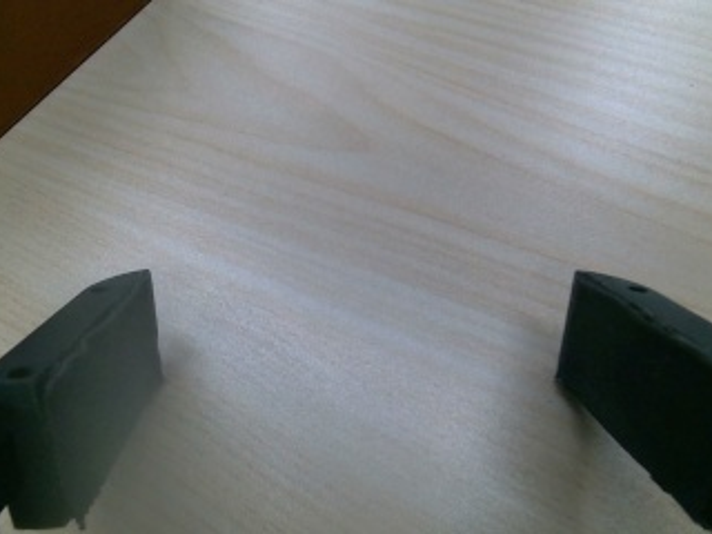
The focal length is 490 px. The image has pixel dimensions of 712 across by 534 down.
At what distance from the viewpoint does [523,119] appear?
0.455 feet

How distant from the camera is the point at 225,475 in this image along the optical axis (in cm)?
9.1

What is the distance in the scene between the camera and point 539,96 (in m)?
0.143

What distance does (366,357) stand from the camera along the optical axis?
104 mm

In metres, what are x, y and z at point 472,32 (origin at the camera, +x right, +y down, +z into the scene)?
(0.036, -0.074, 0.155)

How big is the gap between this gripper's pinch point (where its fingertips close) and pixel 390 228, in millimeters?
19

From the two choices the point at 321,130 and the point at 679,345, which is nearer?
the point at 679,345

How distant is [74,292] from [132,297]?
0.129 feet

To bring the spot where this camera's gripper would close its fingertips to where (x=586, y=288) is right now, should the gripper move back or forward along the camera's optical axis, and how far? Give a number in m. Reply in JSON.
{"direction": "back", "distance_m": 0.027}

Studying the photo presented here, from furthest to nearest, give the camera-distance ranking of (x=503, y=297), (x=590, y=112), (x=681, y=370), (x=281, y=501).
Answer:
(x=590, y=112), (x=503, y=297), (x=281, y=501), (x=681, y=370)

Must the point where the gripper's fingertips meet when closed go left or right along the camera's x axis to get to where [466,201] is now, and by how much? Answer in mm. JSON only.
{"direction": "right", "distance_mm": 28}

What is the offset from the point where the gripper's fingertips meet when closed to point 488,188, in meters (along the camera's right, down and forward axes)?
(0.034, -0.027, 0.014)

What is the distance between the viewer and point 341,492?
0.298 feet

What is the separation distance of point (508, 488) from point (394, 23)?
13.5cm

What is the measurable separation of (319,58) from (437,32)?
3.9cm

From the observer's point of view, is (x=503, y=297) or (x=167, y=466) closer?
(x=167, y=466)

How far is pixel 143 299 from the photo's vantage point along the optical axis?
81 mm

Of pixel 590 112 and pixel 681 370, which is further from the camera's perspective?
pixel 590 112

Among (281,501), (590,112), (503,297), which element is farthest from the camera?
(590,112)

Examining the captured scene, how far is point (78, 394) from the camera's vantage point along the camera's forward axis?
6.0 centimetres

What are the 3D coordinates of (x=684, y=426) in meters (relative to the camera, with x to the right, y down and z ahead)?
(0.044, 0.022, 0.069)

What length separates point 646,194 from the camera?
129 millimetres

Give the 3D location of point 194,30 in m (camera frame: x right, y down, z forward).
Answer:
(-0.051, -0.075, 0.149)

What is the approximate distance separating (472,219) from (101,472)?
0.311 feet

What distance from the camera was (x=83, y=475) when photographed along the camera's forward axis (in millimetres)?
62
